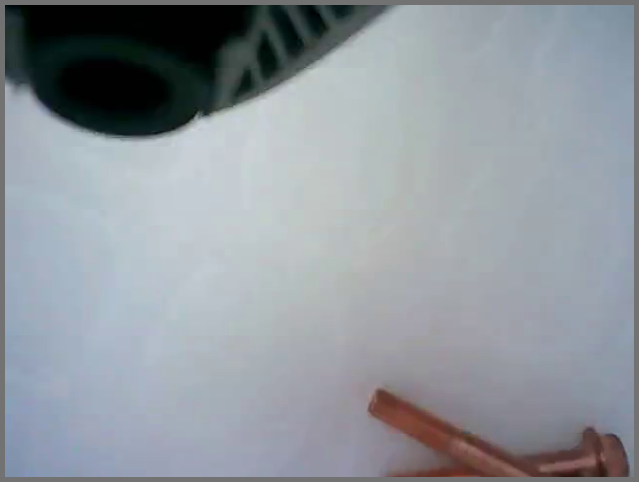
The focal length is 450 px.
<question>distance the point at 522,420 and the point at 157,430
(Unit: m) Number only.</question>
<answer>0.24</answer>
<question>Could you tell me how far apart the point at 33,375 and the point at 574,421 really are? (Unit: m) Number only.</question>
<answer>0.35</answer>
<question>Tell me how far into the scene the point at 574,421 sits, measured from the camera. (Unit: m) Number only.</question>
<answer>0.30</answer>
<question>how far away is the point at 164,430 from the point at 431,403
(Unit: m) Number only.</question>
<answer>0.17</answer>
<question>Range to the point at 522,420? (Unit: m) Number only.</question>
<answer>0.30</answer>
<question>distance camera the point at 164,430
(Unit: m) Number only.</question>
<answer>0.28</answer>
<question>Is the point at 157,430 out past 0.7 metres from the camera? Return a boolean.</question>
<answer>False</answer>
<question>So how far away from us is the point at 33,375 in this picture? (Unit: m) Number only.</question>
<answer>0.28</answer>
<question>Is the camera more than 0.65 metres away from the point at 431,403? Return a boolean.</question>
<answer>False</answer>
